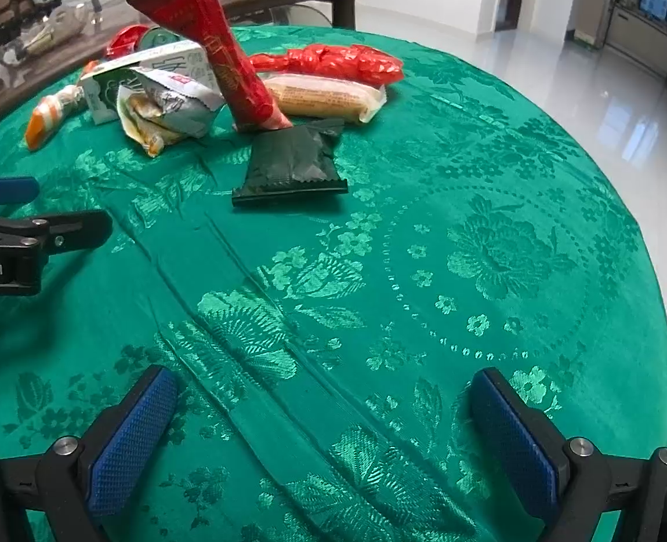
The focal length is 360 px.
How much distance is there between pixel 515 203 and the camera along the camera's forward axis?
16.9 cm

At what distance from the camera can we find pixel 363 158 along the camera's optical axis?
190mm

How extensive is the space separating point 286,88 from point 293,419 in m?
0.196

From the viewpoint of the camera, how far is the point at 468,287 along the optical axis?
13.3 centimetres

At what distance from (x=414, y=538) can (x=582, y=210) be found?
0.609ft

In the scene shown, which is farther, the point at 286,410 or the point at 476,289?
the point at 476,289

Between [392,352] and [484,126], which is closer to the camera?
[392,352]

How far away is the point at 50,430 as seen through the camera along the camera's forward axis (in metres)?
0.092

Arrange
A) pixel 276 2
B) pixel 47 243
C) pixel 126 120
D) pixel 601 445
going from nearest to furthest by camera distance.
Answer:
pixel 601 445 < pixel 47 243 < pixel 126 120 < pixel 276 2

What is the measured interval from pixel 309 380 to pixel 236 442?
30 millimetres

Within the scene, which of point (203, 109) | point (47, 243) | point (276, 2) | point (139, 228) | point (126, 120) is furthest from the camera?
point (276, 2)

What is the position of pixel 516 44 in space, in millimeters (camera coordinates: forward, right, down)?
(1982, 1351, -1644)

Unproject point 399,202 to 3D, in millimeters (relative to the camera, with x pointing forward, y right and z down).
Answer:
(164, 31, -32)

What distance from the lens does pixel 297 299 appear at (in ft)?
0.423

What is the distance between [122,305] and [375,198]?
0.400 feet

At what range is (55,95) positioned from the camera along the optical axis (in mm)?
220

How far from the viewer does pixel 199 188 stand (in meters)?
0.171

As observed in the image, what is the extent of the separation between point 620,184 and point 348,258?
1400 mm

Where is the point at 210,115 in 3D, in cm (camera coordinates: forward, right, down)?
(18.4, -7.0, -9.0)

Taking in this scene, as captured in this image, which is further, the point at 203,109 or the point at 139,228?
the point at 203,109

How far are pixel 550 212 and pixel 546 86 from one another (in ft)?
6.375

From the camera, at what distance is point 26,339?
114mm

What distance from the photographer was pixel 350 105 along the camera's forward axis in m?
0.200
